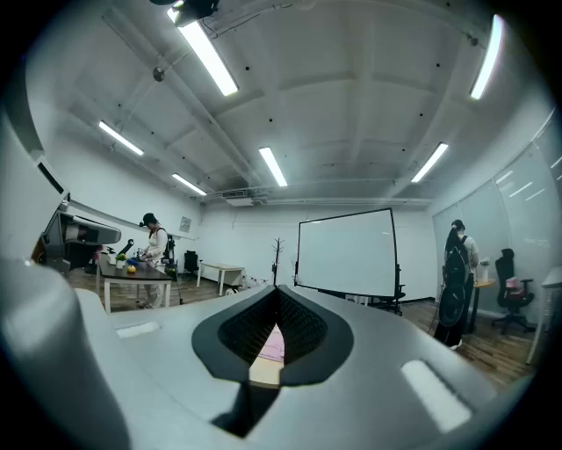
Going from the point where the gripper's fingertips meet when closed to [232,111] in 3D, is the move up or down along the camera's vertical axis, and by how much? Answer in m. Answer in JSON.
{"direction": "up", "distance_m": 2.128}

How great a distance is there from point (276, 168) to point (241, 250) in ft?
9.47

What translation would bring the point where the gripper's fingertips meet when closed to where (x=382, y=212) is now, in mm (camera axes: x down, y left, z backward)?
(-145, -1091, -1072)

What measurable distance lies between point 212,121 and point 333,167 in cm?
312.2

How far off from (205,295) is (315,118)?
15.119ft

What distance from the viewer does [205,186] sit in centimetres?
413.7

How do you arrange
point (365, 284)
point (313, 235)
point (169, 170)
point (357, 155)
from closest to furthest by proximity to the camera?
point (365, 284) → point (313, 235) → point (357, 155) → point (169, 170)

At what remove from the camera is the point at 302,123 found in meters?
2.28

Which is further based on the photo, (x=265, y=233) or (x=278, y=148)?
(x=265, y=233)

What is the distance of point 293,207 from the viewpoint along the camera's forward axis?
163.21 inches

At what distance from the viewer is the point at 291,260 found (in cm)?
356.5

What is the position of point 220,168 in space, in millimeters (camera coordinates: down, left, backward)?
(-1530, 1667, -3530)

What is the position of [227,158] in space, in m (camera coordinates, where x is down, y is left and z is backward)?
(-1.490, 1.206, -2.892)

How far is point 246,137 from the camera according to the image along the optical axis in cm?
265.5

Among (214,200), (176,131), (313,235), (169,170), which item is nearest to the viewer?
(313,235)

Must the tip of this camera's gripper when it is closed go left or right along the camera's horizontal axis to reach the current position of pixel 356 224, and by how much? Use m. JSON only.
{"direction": "right", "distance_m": 0.872}

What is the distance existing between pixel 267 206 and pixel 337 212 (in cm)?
225.6

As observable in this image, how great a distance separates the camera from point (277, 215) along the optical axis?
13.814ft

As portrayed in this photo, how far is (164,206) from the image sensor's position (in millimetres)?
3674

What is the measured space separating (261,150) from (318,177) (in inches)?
96.24

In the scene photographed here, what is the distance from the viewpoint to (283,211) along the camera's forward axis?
4214 millimetres

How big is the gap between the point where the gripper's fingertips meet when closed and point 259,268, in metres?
3.95

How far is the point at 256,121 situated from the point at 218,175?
2.22 m

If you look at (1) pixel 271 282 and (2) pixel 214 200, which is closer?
(1) pixel 271 282

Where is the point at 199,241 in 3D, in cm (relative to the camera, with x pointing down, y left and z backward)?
(81.0, 315.6, -485.4)

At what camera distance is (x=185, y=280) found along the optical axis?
3.62 meters

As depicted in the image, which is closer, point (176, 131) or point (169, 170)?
point (176, 131)
